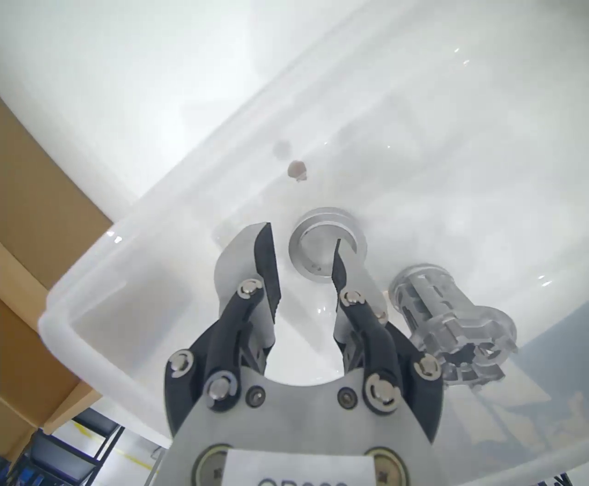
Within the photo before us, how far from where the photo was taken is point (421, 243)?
141 mm

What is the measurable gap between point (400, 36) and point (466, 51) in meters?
0.034

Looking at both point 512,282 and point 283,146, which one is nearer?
point 283,146

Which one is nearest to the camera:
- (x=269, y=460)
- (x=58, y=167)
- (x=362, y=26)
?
(x=269, y=460)

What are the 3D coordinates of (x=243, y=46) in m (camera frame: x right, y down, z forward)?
(-0.023, -0.101, 0.107)

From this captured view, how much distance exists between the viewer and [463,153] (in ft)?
0.385

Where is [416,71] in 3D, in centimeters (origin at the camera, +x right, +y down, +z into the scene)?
(6.4, -8.6, 10.4)

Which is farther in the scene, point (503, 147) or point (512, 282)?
point (512, 282)

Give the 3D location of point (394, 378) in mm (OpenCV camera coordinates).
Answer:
(30, 39, 62)

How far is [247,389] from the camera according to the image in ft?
0.202

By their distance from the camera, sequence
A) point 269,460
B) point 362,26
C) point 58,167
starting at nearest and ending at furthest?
point 269,460
point 362,26
point 58,167

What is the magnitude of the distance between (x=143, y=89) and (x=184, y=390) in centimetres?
15.3

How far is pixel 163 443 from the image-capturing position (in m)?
0.300

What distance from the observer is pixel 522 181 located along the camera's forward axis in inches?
4.70

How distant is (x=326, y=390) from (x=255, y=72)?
143mm

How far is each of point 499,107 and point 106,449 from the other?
227.4 centimetres

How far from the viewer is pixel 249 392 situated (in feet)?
0.204

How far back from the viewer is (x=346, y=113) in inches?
4.54

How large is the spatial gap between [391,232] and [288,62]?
0.112 metres

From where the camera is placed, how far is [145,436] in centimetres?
29.7

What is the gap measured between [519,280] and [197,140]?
23.6 cm

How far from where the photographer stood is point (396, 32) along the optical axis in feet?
0.323

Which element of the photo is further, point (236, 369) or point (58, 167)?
point (58, 167)
